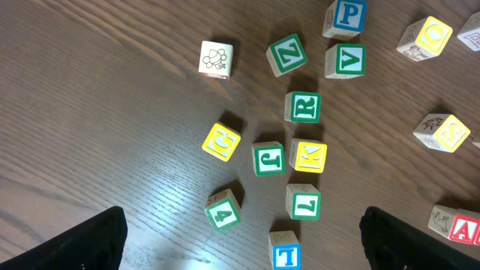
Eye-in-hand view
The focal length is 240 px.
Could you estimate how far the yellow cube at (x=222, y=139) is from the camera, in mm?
About 245 millimetres.
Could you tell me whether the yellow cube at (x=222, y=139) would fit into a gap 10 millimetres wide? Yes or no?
No.
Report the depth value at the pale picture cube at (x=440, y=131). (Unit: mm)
About 249 millimetres.
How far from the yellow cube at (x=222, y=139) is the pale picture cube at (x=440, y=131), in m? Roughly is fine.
About 0.23 metres.
